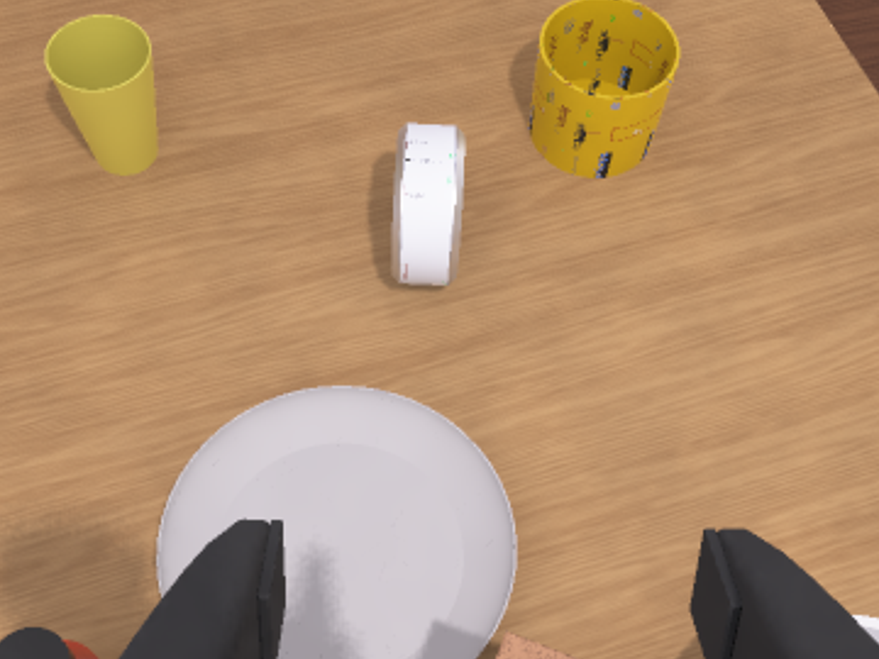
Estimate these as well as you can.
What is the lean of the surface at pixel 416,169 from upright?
approx. 77°
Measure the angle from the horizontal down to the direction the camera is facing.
approx. 58°
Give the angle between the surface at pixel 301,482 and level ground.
approx. 0°
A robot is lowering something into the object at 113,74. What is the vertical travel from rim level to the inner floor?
approx. 7.5 centimetres
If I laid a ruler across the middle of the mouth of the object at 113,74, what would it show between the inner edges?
approx. 5.3 centimetres
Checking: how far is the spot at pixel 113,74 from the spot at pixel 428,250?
approx. 22.3 centimetres
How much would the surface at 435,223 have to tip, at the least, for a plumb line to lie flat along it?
approx. 40°
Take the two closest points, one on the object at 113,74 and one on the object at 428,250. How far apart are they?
approx. 13.8 centimetres
